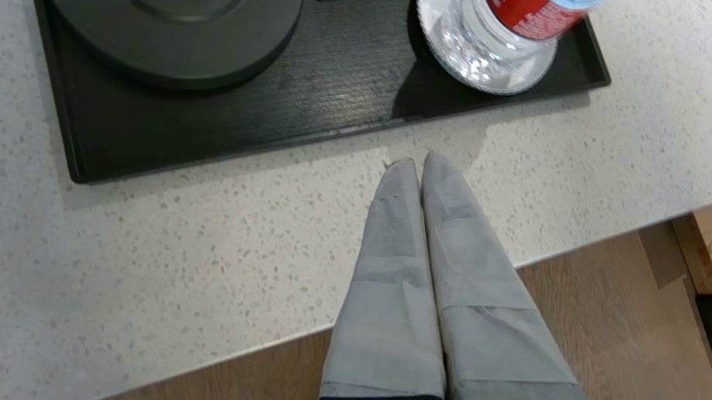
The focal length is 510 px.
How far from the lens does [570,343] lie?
1.25 metres

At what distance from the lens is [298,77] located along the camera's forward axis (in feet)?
1.04

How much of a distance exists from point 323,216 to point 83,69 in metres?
0.16

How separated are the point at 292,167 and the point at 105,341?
0.447ft

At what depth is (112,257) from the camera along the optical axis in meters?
0.27

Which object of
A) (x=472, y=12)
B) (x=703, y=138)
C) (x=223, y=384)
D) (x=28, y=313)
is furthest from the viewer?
(x=223, y=384)

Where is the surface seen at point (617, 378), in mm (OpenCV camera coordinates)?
(672, 460, 1270)

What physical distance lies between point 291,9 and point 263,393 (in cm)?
89.4

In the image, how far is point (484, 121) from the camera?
1.160ft

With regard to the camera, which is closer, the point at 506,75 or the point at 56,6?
the point at 56,6

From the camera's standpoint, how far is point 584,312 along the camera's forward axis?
126.8 cm

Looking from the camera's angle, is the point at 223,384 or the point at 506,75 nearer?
the point at 506,75

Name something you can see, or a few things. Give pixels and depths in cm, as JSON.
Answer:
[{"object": "counter", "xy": [185, 252], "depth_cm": 28.0}, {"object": "kettle tray", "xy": [209, 150], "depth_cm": 29.2}]

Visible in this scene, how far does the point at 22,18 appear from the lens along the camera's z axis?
11.20 inches

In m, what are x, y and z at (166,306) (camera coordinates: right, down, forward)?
(-0.101, 0.057, 0.271)

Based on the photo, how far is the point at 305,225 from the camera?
0.30 metres

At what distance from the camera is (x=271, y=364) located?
1.04 m

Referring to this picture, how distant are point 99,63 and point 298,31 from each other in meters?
0.12
